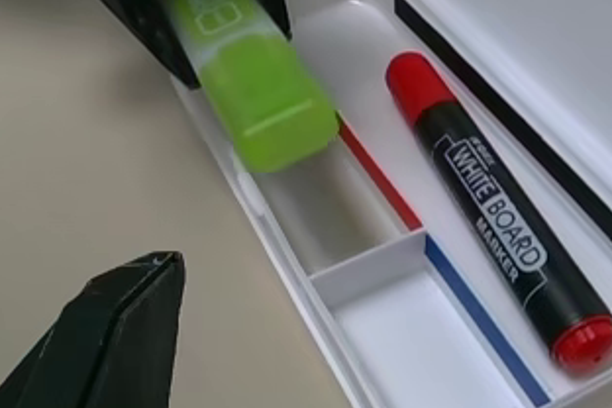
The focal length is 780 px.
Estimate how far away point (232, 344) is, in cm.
20.3
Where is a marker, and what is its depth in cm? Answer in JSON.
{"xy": [561, 303], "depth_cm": 18.7}
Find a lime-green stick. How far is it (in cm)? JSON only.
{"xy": [273, 108], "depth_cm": 19.2}
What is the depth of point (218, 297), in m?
0.213
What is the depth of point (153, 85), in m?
0.273
